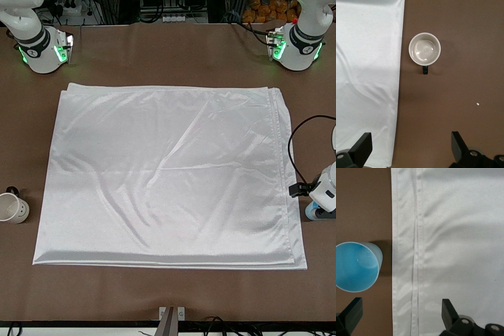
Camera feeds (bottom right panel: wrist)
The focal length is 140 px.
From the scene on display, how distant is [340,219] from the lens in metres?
0.252

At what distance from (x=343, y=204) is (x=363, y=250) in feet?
0.313

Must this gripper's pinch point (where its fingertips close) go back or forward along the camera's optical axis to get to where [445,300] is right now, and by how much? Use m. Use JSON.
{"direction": "back", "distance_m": 0.019}

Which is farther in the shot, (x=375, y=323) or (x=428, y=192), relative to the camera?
(x=375, y=323)

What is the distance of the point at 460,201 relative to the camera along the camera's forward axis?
0.263 m

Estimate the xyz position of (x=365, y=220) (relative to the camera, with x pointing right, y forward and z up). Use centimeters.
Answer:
(-10.5, 25.6, 6.1)

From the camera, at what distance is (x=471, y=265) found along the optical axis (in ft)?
0.945

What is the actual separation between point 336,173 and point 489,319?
43.5cm

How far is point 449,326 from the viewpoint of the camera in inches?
4.61

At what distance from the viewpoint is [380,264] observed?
22.4cm

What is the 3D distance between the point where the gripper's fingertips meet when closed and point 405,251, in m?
0.127

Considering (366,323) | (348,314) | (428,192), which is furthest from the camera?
(366,323)

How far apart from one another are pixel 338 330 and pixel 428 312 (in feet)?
0.792

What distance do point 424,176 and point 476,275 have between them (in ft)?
0.727

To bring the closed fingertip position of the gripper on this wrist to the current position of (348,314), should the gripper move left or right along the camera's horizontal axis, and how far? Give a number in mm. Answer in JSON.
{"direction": "left", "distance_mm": 41}

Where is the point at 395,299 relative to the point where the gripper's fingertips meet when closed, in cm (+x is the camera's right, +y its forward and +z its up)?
(-3.1, 12.5, -3.8)

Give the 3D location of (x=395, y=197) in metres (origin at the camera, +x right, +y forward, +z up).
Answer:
(-0.046, 0.252, 0.102)

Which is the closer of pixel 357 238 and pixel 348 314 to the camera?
pixel 348 314

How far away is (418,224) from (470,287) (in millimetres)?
173

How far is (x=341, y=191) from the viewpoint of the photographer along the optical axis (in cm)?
24.3

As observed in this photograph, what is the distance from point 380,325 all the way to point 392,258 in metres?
0.158

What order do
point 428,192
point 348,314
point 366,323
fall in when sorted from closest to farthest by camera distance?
point 348,314, point 428,192, point 366,323

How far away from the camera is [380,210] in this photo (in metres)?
0.255

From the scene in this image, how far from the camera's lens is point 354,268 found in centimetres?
25.4

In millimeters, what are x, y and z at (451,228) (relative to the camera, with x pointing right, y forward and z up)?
(61, 271, 46)

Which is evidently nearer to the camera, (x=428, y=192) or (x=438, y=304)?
(x=428, y=192)

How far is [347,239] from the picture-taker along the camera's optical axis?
26.0 centimetres
